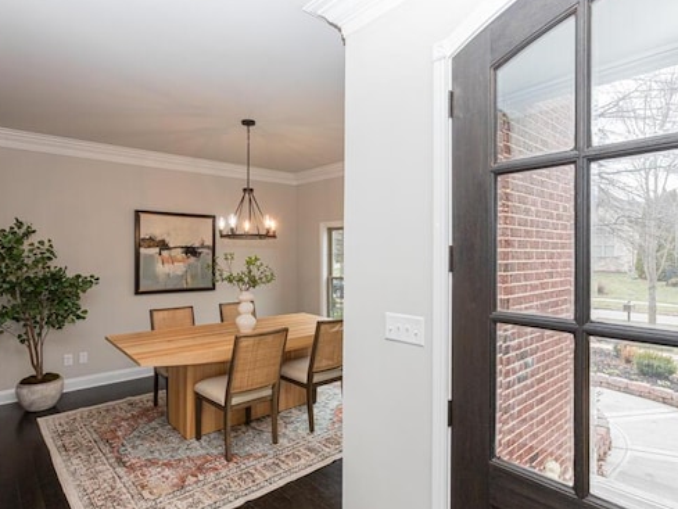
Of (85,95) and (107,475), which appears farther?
(85,95)

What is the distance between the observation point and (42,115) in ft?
12.4

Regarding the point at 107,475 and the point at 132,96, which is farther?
the point at 132,96

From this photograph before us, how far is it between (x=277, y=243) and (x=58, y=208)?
2813 mm

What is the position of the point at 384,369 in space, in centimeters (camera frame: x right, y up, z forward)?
(21, -53, 192)

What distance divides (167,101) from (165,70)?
2.03ft

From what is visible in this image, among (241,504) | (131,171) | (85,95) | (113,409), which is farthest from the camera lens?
(131,171)

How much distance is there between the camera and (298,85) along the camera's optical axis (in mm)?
3228

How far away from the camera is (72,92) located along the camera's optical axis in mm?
3266

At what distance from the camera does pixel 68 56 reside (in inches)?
106

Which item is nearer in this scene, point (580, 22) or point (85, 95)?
point (580, 22)

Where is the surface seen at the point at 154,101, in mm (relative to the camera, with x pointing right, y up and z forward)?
(-1502, 1240, 3485)

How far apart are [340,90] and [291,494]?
9.45ft

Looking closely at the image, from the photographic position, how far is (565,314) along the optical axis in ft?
4.26

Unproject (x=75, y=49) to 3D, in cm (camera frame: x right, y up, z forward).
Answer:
(-161, 125, 262)

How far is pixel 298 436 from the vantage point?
3.38 metres

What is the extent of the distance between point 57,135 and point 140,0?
2924 mm

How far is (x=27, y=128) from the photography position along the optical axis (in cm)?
413

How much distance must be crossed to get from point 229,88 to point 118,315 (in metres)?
3.06

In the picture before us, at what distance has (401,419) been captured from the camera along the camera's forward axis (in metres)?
1.83

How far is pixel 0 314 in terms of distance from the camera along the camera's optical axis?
373 centimetres

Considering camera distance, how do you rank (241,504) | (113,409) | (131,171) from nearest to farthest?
(241,504) → (113,409) → (131,171)

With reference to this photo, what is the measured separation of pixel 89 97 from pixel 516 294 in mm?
3499
